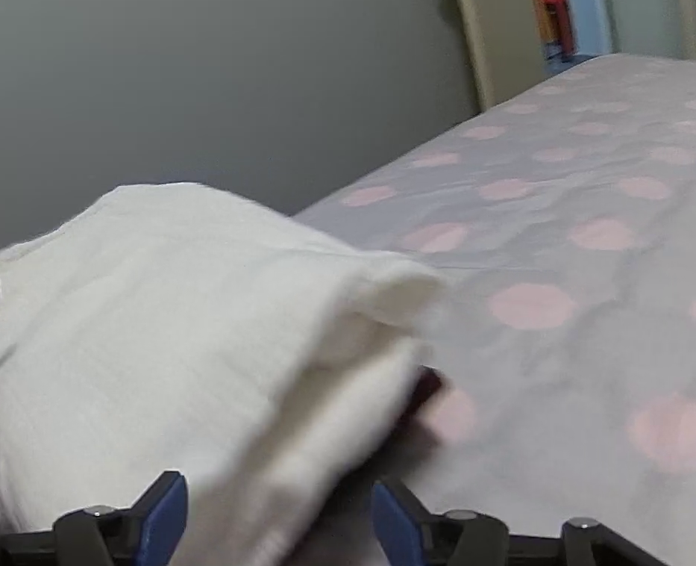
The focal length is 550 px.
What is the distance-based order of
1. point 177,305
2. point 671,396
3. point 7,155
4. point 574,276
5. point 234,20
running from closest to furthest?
point 177,305
point 671,396
point 574,276
point 7,155
point 234,20

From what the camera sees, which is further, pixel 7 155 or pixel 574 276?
pixel 7 155

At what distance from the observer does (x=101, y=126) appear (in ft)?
4.146

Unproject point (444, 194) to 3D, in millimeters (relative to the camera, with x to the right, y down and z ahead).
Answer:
(124, -114, 702)

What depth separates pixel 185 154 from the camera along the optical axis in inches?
56.17

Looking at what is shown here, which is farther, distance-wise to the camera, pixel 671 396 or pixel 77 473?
pixel 671 396

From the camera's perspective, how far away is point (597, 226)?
0.555m

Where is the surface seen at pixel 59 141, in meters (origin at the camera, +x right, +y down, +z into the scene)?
(-0.689, -0.366, 1.205)

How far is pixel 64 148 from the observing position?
121.7 cm

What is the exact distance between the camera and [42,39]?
3.646ft

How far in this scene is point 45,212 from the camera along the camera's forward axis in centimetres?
122.2

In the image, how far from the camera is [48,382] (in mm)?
227

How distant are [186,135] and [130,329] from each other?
4.250 feet

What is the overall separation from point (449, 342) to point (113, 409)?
296 mm

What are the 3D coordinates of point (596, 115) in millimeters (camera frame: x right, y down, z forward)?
(441, -303, 888)

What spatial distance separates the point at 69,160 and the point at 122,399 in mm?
1229

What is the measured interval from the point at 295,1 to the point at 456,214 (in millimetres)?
1202

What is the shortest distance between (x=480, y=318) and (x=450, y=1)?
1858 mm

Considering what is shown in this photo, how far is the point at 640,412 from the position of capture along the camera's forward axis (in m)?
0.334

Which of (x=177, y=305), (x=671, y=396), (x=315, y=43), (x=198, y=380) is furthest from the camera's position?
(x=315, y=43)

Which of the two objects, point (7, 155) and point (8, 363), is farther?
point (7, 155)

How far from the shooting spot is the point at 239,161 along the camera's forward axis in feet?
5.053

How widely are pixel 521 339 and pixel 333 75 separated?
144.7 cm
